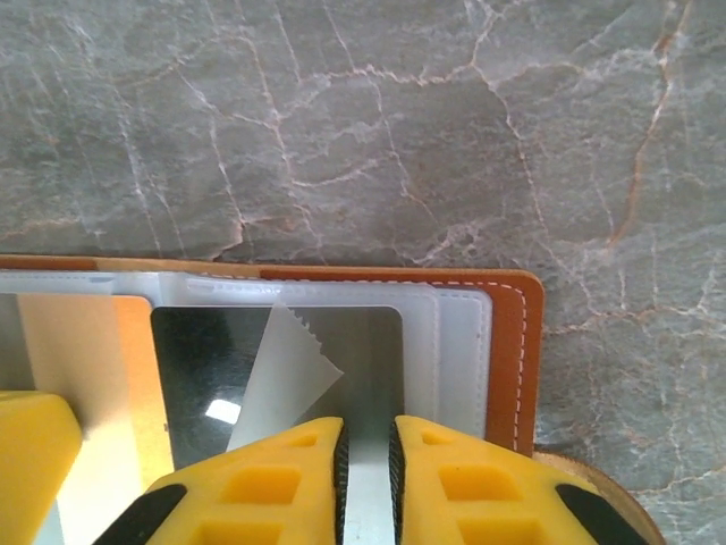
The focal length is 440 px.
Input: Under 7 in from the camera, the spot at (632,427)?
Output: Yes
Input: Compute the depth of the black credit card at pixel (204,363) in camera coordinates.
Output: 10 cm
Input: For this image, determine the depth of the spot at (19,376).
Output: 11 cm
